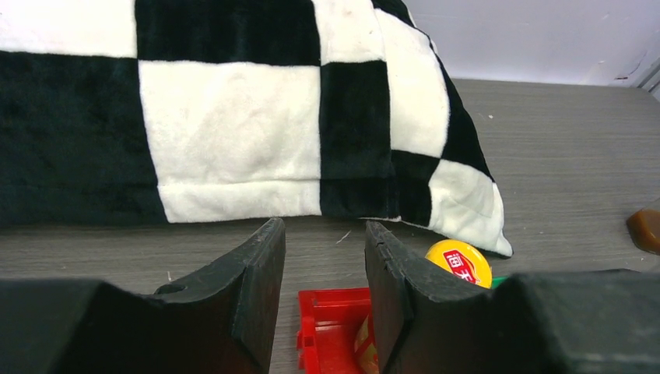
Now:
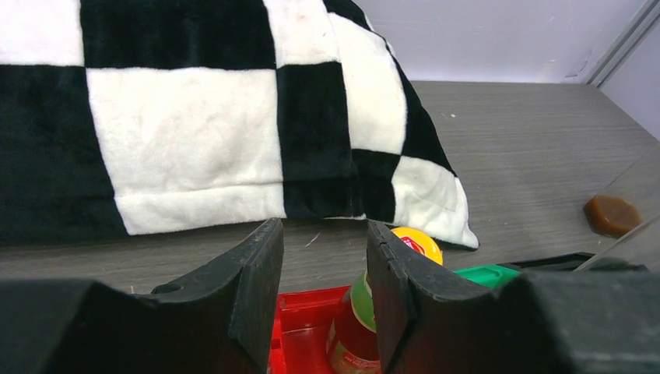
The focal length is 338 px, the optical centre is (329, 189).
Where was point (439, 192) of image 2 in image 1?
[476, 197]
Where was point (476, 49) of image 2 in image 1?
[519, 48]
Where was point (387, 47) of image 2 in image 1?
[431, 46]
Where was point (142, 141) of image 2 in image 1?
[187, 133]
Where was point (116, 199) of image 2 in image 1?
[159, 187]
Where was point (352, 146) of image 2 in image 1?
[392, 147]
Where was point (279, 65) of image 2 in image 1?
[323, 63]
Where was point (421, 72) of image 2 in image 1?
[459, 69]
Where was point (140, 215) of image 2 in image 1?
[180, 204]
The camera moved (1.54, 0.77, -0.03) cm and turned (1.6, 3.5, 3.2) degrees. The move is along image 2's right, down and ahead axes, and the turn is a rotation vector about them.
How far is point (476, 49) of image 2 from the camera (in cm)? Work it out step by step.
In image 1: (519, 48)
Lens distortion: small
Corrected for the turn = (519, 48) rotated by (-1.6, -3.5, -3.2) degrees = (483, 54)
Parallax in x = 483 - 476 = 7 px, too small to triangulate
Depth by eye ≈ 64.2 cm
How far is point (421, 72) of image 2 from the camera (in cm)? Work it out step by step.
In image 1: (459, 69)
Lens distortion: small
Corrected for the turn = (459, 69) rotated by (-1.6, -3.5, -3.2) degrees = (428, 76)
Parallax in x = 428 - 421 = 7 px, too small to triangulate
Depth by eye ≈ 65.8 cm
